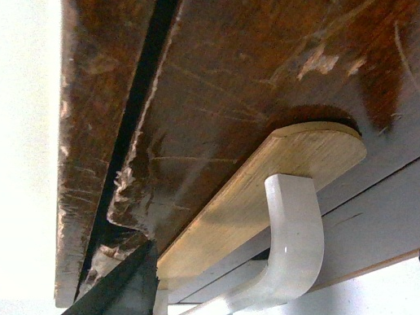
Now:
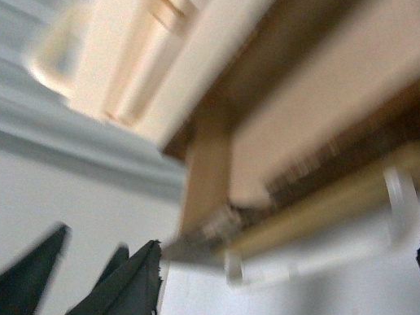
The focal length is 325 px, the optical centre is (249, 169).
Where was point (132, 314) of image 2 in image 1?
on the gripper
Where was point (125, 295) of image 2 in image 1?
on the gripper
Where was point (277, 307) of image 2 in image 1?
out of view
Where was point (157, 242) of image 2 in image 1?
on the gripper
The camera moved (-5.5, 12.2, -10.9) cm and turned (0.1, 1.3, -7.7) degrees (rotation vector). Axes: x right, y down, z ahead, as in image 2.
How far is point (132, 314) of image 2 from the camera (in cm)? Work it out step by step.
Match in image 1: it moves with the camera, so can't triangulate
Estimated depth ≈ 8.0 cm
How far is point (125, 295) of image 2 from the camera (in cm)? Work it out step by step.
Match in image 1: it moves with the camera, so can't triangulate
Estimated depth ≈ 7.6 cm
